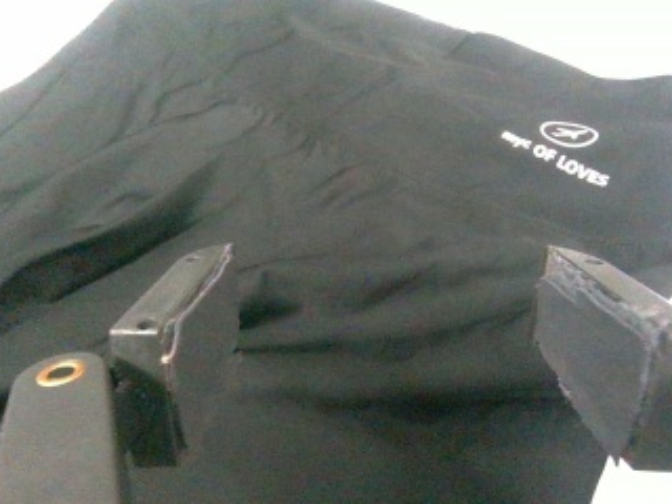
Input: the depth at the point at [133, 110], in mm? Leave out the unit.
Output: 251
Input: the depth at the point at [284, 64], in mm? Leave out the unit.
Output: 262
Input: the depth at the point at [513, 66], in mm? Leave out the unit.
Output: 241
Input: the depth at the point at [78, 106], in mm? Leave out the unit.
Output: 259
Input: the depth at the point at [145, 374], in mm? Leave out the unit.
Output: 69
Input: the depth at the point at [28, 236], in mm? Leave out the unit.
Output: 206
